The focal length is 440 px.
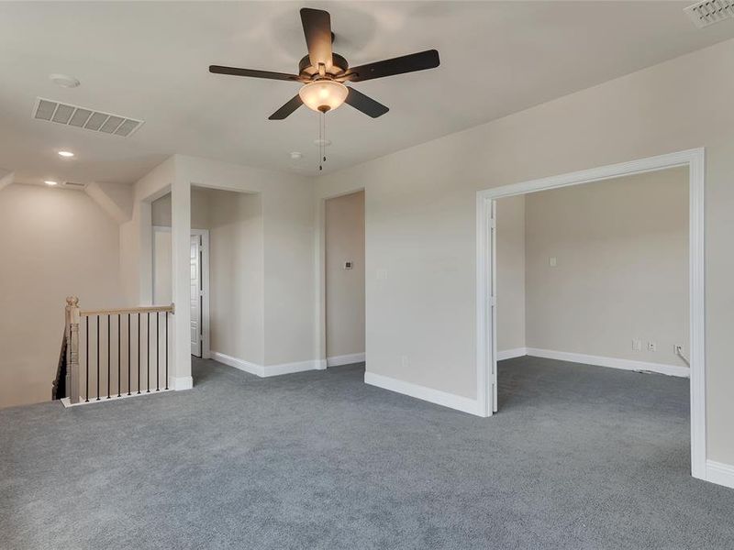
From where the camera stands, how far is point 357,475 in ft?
9.38

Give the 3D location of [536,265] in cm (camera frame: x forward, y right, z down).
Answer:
(718, 275, -16)

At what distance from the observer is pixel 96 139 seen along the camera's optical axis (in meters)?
4.40

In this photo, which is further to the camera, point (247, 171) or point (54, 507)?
point (247, 171)

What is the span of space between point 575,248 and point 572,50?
4.45m

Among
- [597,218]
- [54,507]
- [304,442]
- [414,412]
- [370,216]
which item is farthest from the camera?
[597,218]

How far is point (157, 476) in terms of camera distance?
2826 mm

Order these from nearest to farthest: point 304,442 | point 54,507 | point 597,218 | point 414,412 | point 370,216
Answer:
point 54,507 → point 304,442 → point 414,412 → point 370,216 → point 597,218

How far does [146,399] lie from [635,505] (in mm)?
4421

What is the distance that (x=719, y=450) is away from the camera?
2.76 m

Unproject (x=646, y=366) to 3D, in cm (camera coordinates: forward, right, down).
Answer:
(595, 374, 122)

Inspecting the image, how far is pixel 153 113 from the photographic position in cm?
373

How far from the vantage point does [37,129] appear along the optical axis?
13.4 ft

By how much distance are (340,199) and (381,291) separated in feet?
6.46

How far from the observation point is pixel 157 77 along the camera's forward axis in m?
3.06

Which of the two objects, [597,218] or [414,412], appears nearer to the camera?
[414,412]

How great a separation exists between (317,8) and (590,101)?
7.30 ft

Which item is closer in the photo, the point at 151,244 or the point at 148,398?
the point at 148,398

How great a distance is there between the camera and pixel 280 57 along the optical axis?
2.80 m

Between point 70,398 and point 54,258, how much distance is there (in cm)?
328

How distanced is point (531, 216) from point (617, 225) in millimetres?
1283

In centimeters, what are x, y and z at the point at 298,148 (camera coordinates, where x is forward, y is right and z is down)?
(480, -76, -141)

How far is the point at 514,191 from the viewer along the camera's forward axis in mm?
3849
